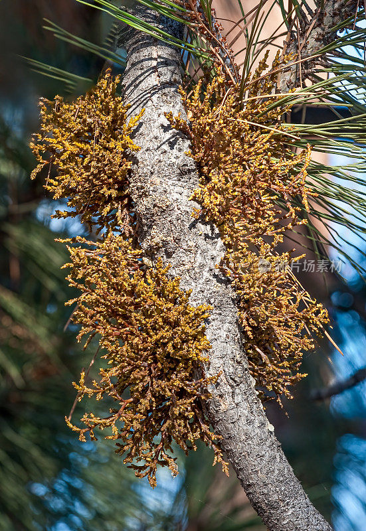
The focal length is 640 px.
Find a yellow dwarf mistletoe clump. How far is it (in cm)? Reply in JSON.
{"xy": [125, 291], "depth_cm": 41.5}
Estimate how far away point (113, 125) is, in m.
0.44
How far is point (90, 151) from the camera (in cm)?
42.7
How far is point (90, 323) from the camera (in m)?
0.42
